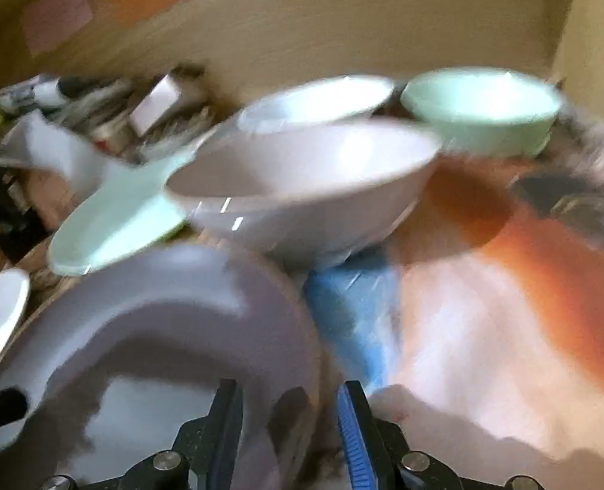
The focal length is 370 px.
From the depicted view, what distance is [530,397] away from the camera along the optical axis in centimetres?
11.4

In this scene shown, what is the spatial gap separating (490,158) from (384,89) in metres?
0.12

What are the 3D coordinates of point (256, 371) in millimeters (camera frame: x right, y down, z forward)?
(-19, 53, 147)

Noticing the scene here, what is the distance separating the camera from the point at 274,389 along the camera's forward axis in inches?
5.34

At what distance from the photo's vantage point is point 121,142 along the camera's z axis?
1.329 feet

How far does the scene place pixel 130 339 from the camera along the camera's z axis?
0.18m

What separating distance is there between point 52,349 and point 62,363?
0.01 m

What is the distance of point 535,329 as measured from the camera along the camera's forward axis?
0.14 meters

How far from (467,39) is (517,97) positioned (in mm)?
108

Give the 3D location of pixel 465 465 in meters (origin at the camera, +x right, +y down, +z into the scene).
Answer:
(0.058, 0.073, 0.100)

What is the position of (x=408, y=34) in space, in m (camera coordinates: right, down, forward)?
(0.124, -0.250, 0.366)

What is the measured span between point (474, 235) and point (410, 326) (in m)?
0.08

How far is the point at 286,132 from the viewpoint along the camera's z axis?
27.5 centimetres

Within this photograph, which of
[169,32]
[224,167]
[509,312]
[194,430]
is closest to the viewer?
[194,430]

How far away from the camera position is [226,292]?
7.18 inches

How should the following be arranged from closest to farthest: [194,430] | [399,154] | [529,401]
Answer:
1. [194,430]
2. [529,401]
3. [399,154]

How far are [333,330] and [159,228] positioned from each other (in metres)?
0.20

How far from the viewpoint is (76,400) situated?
0.16 metres

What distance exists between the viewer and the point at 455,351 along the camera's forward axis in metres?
0.14

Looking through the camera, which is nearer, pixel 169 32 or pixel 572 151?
pixel 572 151

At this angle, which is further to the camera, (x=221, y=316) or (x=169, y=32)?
(x=169, y=32)

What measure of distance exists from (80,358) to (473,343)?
8.25 inches

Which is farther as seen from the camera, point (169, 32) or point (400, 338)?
point (169, 32)
